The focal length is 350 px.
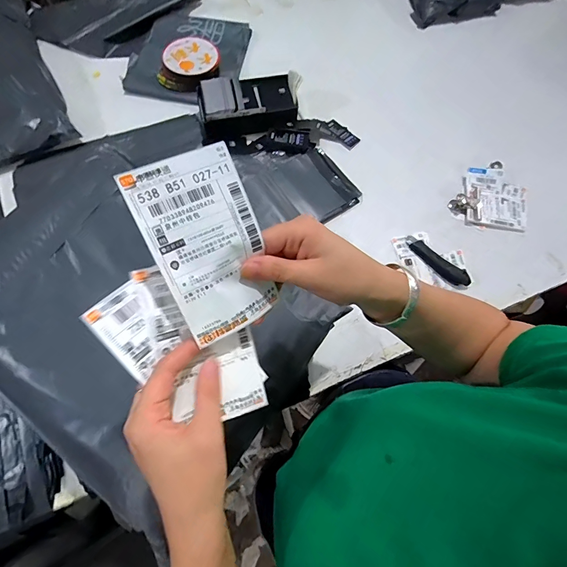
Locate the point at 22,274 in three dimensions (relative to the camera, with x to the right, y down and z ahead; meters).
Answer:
(-0.326, -0.011, 0.441)

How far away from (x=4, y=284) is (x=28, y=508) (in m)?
0.37

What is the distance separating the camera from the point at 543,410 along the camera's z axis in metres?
0.23

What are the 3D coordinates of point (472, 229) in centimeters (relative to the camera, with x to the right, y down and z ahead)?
(40.5, -11.6, 75.6)

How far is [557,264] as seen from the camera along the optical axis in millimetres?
741

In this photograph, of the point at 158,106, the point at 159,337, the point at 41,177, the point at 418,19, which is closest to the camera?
the point at 159,337

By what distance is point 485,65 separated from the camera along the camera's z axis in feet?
3.43

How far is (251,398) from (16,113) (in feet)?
2.77

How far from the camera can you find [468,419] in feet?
0.82

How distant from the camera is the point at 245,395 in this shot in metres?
0.29

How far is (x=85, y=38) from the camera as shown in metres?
0.89

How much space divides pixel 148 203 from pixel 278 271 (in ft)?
0.33

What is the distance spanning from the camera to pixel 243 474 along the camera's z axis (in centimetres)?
123.4

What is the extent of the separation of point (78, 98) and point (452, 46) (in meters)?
1.01

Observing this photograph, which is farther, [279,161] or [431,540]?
[279,161]

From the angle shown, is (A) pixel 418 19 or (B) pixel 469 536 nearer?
(B) pixel 469 536

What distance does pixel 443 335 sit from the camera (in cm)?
35.0

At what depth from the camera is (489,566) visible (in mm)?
178

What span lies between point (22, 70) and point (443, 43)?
1067mm

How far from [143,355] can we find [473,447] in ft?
0.77

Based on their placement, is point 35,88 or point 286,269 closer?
point 286,269

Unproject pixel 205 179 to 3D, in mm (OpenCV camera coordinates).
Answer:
(-53, -71, 242)

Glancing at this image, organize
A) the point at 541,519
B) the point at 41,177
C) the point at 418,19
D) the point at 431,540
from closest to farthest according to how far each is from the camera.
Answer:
1. the point at 541,519
2. the point at 431,540
3. the point at 41,177
4. the point at 418,19
